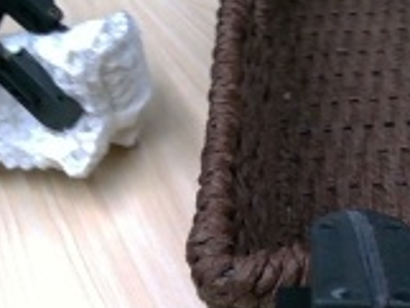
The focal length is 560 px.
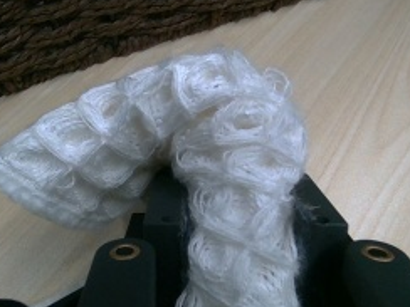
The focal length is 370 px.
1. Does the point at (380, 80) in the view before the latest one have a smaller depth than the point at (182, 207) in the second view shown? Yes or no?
no
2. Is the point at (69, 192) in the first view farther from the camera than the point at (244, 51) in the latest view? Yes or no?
yes
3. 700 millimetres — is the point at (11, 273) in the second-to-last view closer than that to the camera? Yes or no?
yes
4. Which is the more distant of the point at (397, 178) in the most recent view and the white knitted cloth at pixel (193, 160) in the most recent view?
the point at (397, 178) in the most recent view
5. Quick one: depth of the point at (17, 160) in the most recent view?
75 millimetres
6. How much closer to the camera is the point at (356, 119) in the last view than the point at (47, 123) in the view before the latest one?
102 millimetres
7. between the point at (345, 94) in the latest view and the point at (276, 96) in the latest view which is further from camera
the point at (345, 94) in the latest view
